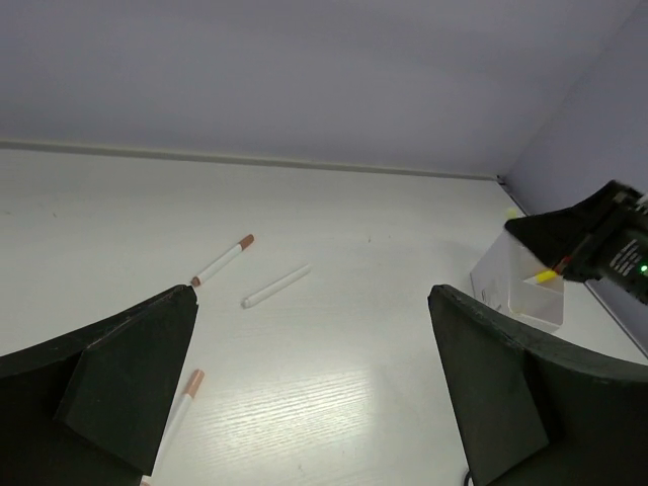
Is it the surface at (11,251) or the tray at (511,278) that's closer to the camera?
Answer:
surface at (11,251)
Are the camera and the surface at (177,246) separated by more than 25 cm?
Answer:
yes
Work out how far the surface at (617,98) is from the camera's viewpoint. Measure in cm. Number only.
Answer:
79.4
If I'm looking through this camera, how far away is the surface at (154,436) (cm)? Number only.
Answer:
11.5
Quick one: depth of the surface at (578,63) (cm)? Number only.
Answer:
82.7
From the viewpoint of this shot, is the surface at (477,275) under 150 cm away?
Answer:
yes
